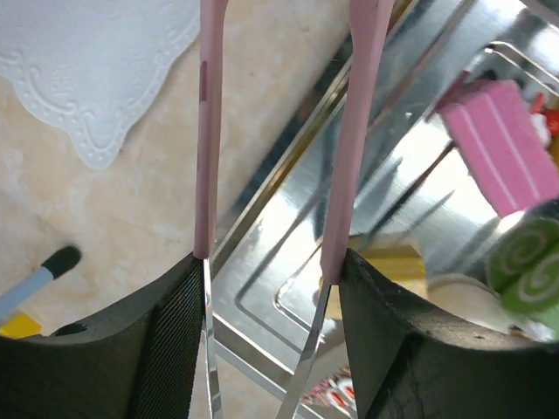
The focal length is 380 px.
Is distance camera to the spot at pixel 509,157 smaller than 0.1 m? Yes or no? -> No
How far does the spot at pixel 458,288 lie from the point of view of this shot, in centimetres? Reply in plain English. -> Along the camera's viewing axis, the spot at pixel 458,288 is 24.3 cm out.
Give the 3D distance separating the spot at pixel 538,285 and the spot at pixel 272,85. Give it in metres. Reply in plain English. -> In the real scene, the spot at pixel 538,285 and the spot at pixel 272,85 are separated by 0.196 m, point to point.
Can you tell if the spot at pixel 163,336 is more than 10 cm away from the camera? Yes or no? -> No
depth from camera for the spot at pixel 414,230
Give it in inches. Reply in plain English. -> The range from the camera to the spot at pixel 414,230 is 9.7 in.
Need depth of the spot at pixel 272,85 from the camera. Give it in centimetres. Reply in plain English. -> The spot at pixel 272,85 is at a depth of 23.7 cm.
